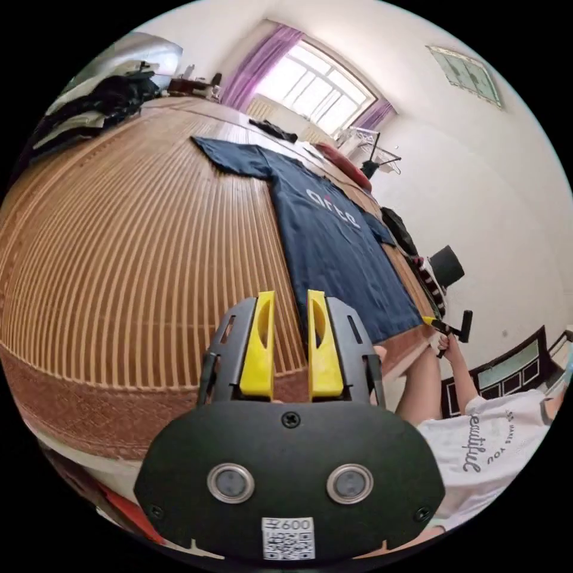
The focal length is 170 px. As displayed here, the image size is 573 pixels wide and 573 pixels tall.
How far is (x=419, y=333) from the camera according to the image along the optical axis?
496 mm

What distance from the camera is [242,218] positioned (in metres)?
0.286

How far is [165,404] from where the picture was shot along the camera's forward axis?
106 millimetres

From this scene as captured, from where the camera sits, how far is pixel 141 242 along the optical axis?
158 mm

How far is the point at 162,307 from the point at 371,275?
1.565 ft

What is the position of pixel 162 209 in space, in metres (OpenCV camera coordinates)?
(-0.190, -0.124, 0.194)

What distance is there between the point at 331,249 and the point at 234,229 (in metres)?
0.221

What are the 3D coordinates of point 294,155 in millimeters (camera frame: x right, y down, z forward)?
(33, -728, 728)

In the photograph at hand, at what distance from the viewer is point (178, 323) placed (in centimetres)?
15.0

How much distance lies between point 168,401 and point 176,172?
38.5cm

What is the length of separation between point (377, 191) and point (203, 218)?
416.1 cm

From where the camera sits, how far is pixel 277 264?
27.9 cm

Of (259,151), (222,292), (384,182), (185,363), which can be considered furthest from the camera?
(384,182)

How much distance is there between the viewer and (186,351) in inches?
5.58

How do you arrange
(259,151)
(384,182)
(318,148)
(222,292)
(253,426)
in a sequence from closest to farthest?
(253,426), (222,292), (259,151), (318,148), (384,182)

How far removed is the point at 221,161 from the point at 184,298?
0.369 meters

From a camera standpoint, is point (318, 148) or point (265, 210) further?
point (318, 148)

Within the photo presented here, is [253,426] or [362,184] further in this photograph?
[362,184]

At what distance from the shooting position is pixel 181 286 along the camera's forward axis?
170 millimetres

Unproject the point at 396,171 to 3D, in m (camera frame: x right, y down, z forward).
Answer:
(2.207, -2.451, 2.484)

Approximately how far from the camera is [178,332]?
0.146 meters

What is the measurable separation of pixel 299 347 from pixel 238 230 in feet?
0.690

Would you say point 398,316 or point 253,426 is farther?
point 398,316
